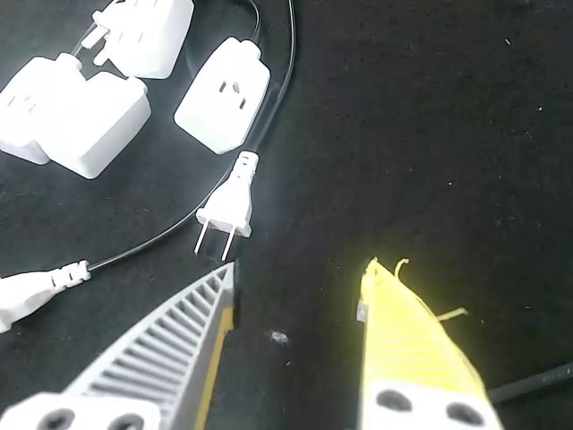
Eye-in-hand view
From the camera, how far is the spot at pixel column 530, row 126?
It's about 8.0 in away.

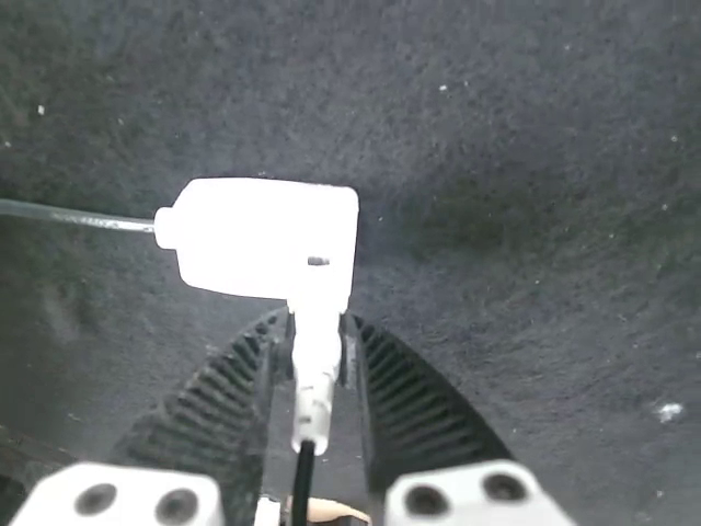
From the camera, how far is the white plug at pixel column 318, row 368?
It's about 4.8 in away.

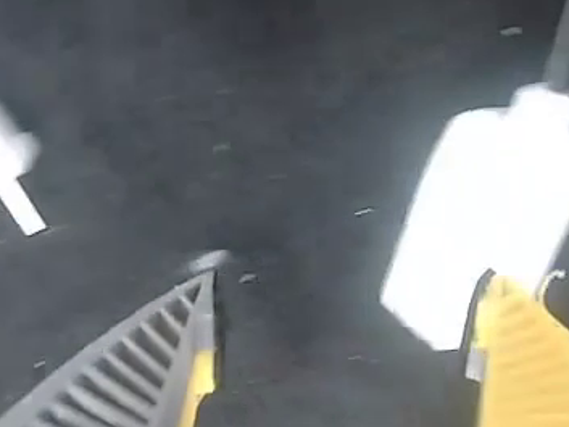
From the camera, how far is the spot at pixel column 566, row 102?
It's about 6.2 in away.

